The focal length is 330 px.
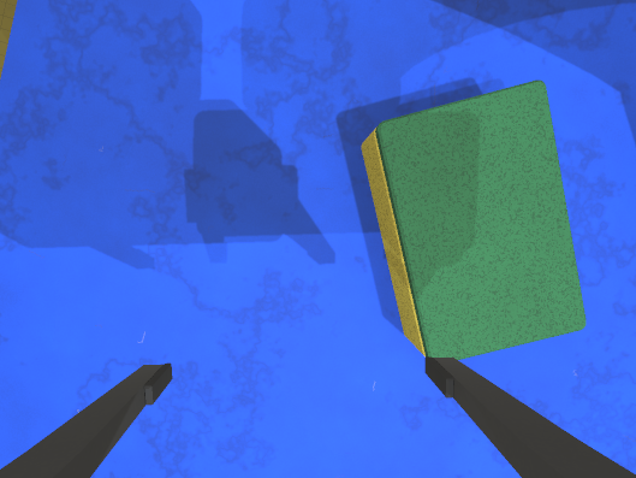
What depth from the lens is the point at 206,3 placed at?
0.170m

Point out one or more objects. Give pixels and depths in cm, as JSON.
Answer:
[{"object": "sponge", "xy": [476, 223], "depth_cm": 14.9}]

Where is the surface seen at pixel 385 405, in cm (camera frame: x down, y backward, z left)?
(9.7, -18.9, -3.9)

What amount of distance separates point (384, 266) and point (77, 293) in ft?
0.565

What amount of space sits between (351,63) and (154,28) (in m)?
0.104

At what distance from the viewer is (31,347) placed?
172mm

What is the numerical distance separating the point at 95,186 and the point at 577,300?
243mm

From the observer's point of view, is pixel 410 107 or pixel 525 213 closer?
pixel 525 213

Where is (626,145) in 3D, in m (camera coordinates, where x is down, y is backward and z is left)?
(-0.049, -0.191, -0.164)

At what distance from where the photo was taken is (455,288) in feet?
0.490

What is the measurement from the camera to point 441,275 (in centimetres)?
14.9

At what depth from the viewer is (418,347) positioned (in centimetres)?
16.3

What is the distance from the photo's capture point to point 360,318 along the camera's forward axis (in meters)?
0.186

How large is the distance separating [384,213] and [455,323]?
6.0 centimetres

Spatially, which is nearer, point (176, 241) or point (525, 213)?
point (525, 213)

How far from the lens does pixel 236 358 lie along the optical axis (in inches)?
7.14

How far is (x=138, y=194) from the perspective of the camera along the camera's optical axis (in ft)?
0.566
